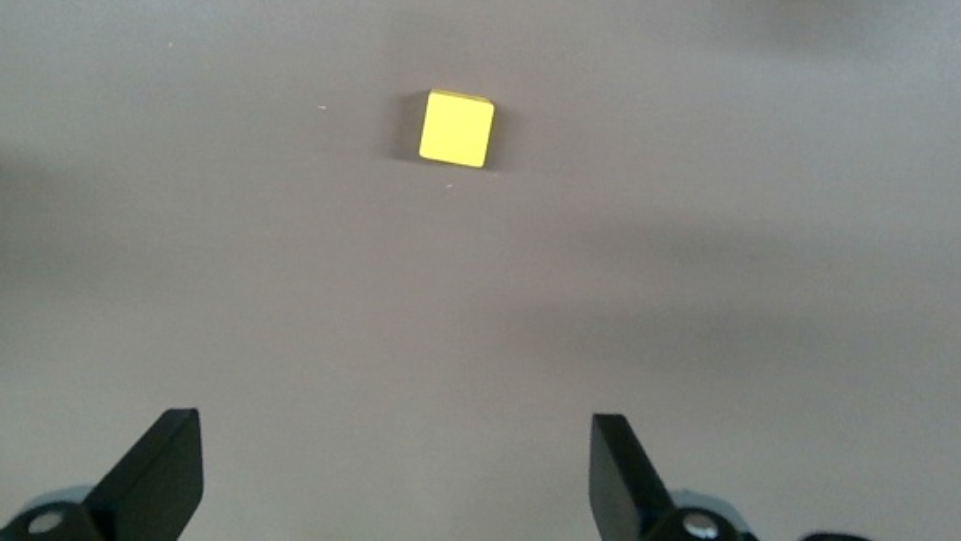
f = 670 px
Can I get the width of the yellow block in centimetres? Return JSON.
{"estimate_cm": 4.9}
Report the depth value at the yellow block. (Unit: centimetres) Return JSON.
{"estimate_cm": 50.0}
